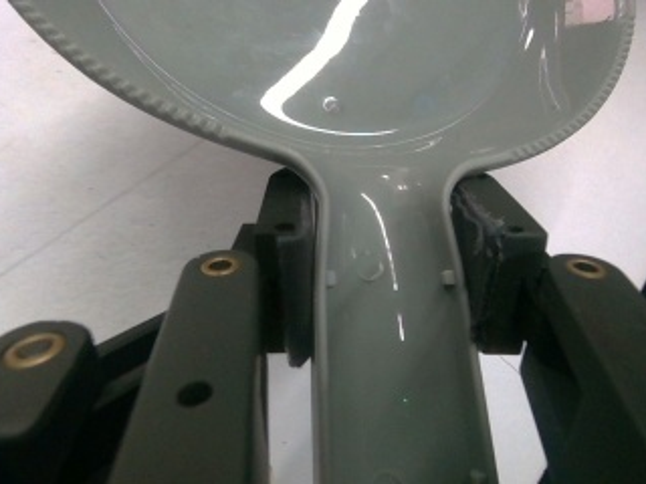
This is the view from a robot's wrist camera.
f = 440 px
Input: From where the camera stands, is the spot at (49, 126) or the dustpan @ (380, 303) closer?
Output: The dustpan @ (380, 303)
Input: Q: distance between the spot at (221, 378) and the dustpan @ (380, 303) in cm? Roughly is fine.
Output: Roughly 4 centimetres
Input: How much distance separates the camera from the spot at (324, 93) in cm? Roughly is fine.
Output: Roughly 13 centimetres
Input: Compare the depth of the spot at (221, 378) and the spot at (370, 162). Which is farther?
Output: The spot at (370, 162)
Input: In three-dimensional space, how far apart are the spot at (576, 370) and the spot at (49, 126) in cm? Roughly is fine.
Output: Roughly 22 centimetres
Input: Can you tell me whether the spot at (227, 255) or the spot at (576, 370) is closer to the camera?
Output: The spot at (576, 370)
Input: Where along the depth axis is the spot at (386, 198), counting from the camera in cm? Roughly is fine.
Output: Roughly 10 centimetres
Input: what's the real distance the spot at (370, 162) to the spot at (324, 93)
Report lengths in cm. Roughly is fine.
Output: Roughly 3 centimetres
